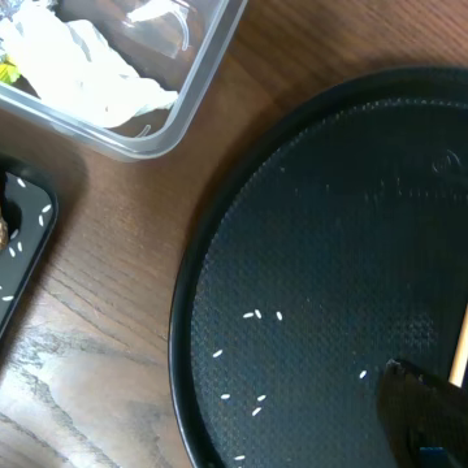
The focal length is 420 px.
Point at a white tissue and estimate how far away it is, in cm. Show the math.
Location: (89, 85)
Endpoints: (52, 105), (105, 40)
Span in the image = √((105 − 52)² + (105 − 40)²) = 84 px
Actual span ≈ 5.1 cm
Depth = focal length × actual span ÷ span in the image = 420 × 5.1 ÷ 84 = 25.5 cm
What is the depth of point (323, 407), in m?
0.28
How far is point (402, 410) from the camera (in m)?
0.09
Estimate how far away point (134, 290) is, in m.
0.27
